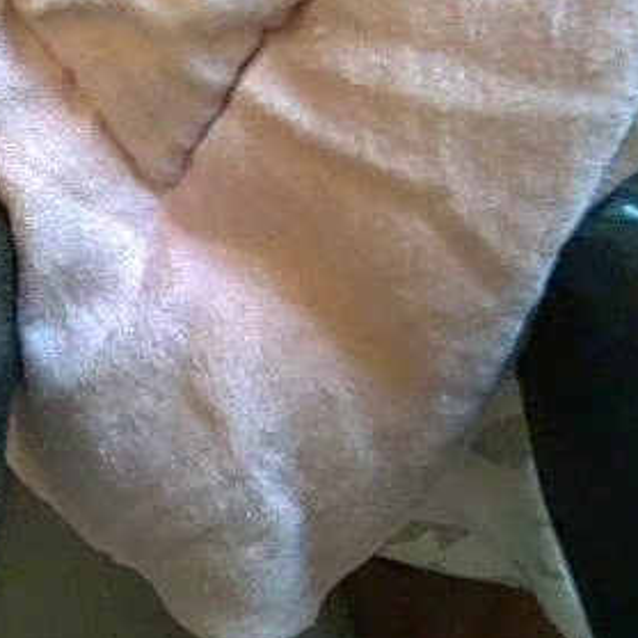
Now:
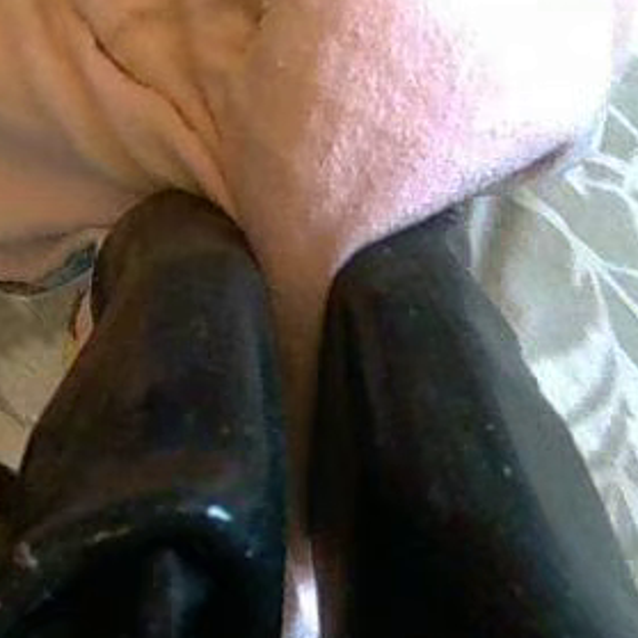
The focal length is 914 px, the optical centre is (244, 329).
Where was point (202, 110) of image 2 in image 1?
moved
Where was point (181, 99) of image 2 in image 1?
moved
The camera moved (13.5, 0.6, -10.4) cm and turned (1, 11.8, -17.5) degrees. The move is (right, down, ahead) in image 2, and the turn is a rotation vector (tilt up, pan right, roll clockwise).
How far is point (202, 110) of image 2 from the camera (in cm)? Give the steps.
Match in image 1: it moved, so can't triangulate
Estimated depth ≈ 8.2 cm
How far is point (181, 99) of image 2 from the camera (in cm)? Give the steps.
Match in image 1: it moved, so can't triangulate
Estimated depth ≈ 8.3 cm
